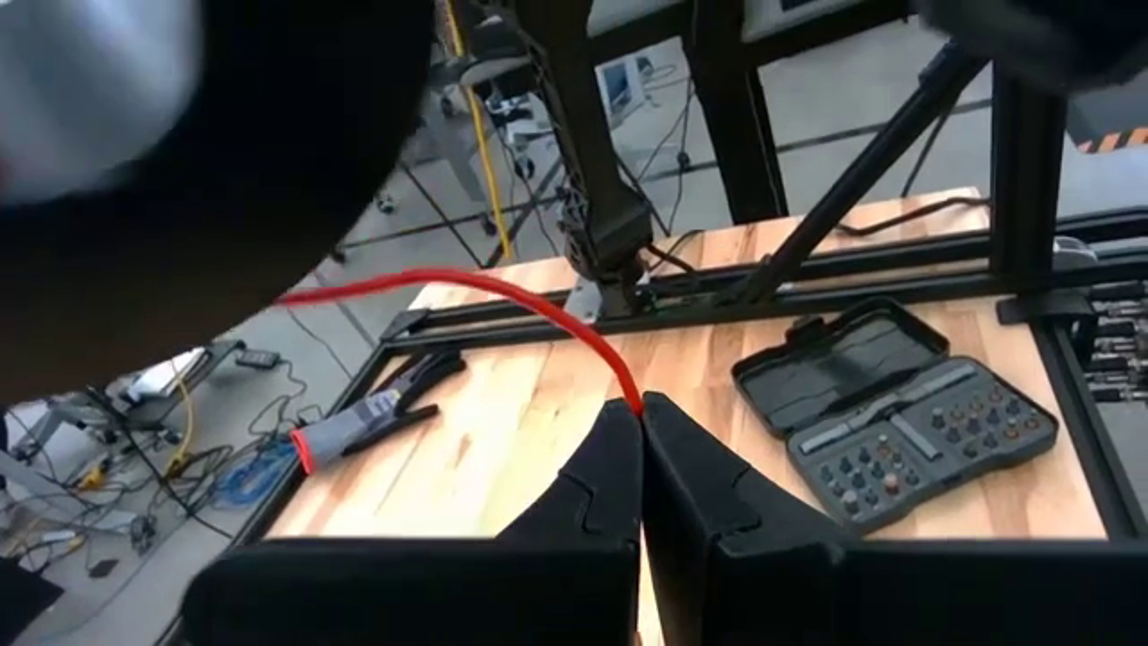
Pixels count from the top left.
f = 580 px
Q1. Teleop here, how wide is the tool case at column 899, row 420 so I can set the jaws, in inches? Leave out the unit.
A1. 6.2

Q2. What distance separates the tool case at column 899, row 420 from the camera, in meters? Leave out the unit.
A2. 0.423

